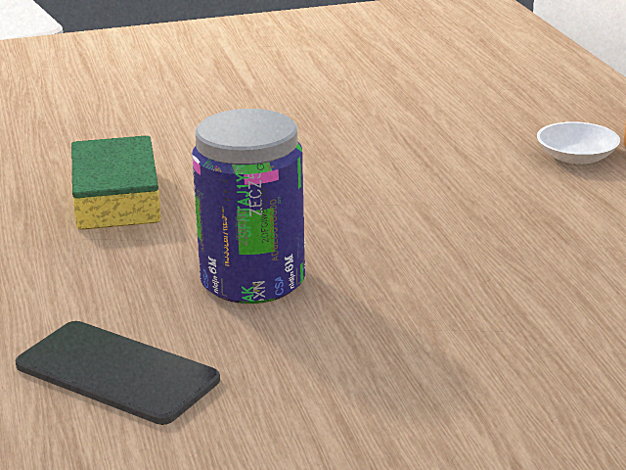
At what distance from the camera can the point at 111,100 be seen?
140.5cm

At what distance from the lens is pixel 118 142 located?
1.208 m

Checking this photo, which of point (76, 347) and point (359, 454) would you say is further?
point (76, 347)

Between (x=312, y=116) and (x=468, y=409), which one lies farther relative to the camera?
(x=312, y=116)

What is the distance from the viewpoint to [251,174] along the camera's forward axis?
0.957 meters

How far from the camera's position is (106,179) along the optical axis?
1136 mm

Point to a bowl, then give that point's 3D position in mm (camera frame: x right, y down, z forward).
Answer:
(578, 142), at (262, -91, 1270)

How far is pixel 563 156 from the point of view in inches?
47.94

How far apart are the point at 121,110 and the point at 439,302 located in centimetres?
51.1

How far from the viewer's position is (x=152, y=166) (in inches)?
45.58

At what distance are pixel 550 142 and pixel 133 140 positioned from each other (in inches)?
15.91

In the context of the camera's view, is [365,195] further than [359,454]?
Yes

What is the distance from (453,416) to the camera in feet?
2.877

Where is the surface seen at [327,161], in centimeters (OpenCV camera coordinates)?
(1.4, -7.2, 125.3)

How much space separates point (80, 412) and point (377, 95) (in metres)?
0.628

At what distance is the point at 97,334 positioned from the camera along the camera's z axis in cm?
96.3

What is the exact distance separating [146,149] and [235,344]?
29.7 cm

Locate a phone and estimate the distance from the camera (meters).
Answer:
[118, 371], 0.918 meters

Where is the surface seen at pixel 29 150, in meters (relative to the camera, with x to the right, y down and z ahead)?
(-0.283, -0.085, 1.288)
